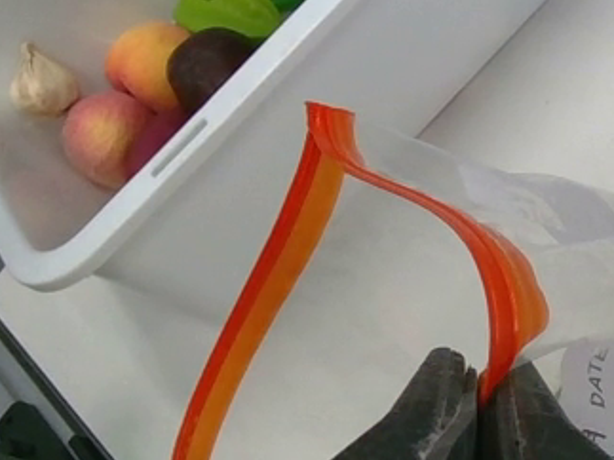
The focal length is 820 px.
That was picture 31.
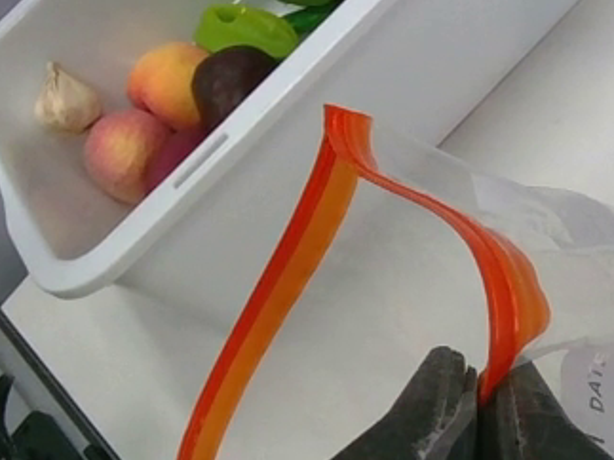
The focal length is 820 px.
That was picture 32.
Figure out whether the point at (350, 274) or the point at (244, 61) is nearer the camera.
point at (350, 274)
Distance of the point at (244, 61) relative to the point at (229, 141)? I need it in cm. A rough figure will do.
18
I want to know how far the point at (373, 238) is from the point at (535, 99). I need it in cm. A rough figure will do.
14
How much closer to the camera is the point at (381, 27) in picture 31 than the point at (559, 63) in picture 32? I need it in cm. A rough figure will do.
8
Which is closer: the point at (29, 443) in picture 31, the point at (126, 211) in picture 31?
point at (126, 211) in picture 31
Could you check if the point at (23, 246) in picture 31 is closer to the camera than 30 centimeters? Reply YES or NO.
NO
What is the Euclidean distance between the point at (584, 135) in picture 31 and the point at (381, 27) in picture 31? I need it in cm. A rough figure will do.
13
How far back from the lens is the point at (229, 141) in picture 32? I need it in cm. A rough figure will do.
44
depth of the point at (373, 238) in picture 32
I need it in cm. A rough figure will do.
52
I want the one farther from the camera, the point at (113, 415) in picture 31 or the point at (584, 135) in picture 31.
point at (113, 415) in picture 31
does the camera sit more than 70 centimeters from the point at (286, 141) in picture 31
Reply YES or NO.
NO
